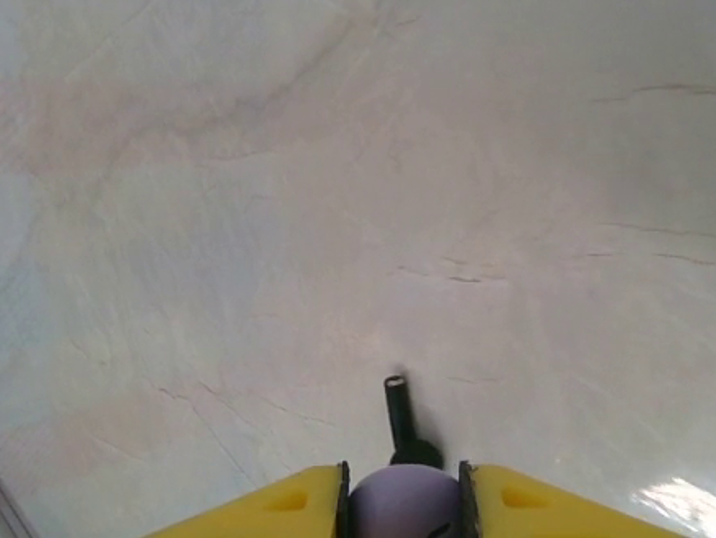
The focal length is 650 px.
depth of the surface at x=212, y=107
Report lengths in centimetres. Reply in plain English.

From the viewpoint of this photo, the surface at x=212, y=107 is 23.4 cm away.

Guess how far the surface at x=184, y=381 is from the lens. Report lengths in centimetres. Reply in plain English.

Looking through the camera, the surface at x=184, y=381 is about 29.0 cm away.

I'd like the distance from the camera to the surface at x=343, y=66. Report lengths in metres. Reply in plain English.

Measured from the camera, the surface at x=343, y=66 is 0.181 m away.

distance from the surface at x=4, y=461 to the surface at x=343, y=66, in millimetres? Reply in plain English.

distance from the surface at x=4, y=461 to the surface at x=343, y=66 is roughly 554 mm

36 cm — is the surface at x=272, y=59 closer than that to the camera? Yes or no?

yes

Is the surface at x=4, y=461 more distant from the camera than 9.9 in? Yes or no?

yes

